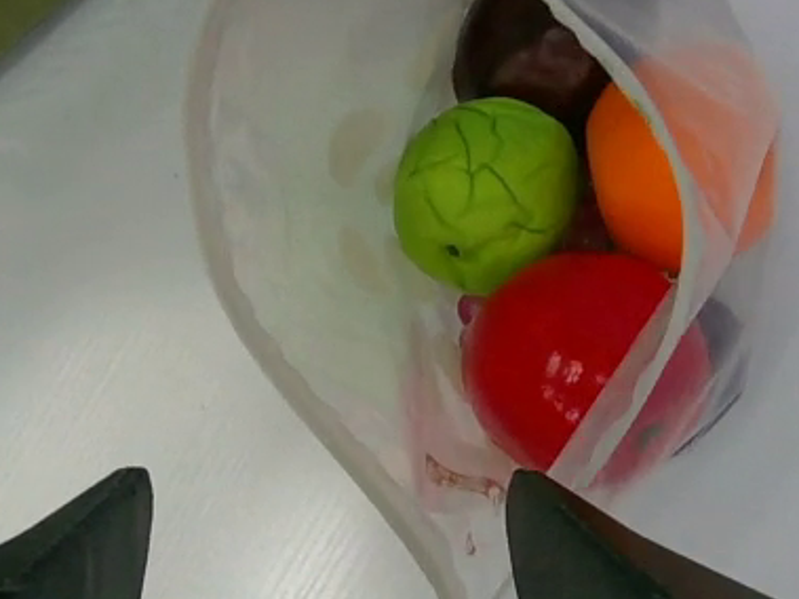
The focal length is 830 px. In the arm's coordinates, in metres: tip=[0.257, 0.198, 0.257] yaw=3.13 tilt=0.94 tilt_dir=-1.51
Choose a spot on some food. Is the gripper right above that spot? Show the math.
Food: at (488, 178)
Where the gripper would land: (384, 452)
Error right in the image: about 0.042 m
Error up in the image: about 0.098 m
Image right, in the arm's axes = (cos(yaw), sin(yaw)) = (cos(3.13), sin(3.13)) = (-1.000, 0.012)
Image up, in the arm's axes = (-sin(yaw), cos(yaw)) = (-0.012, -1.000)
Move = error right * image right + error up * image up = 0.042 * (-1.000, 0.012) + 0.098 * (-0.012, -1.000) = (-0.043, -0.097) m
Target = tip + move = (0.257, 0.198) + (-0.043, -0.097) = (0.214, 0.101) m
Length of the move = sqrt((-0.043)^2 + (-0.097)^2) = 0.106 m
Lined up (within 0.02 m)? 0.106 >= 0.02, so no
